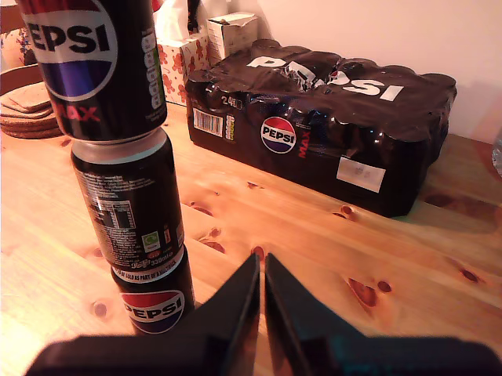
lens-to-shrink-wrapped multipack at pixel (329, 117) distance (cm): 47.7
longest extent of the shrink-wrapped multipack at pixel (329, 117) (cm): 39.4
